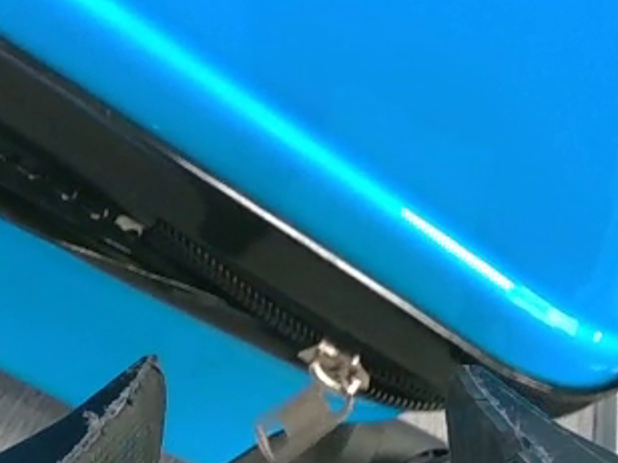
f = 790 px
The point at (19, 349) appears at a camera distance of 210 millimetres.
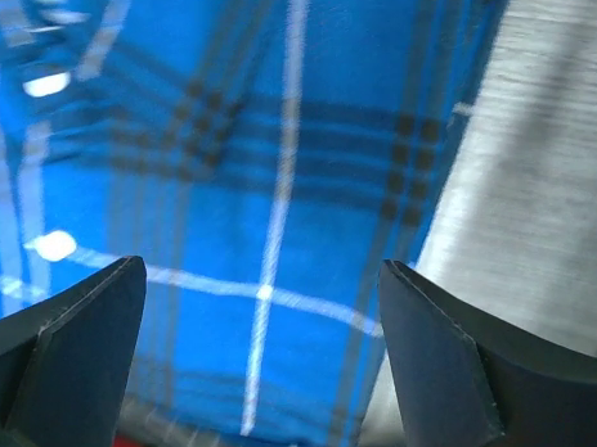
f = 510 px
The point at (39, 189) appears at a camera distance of 207 millimetres.
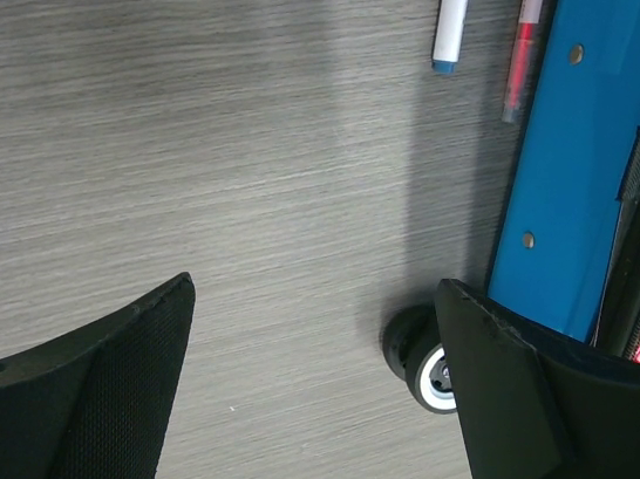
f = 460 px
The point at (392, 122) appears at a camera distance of 251 millimetres.
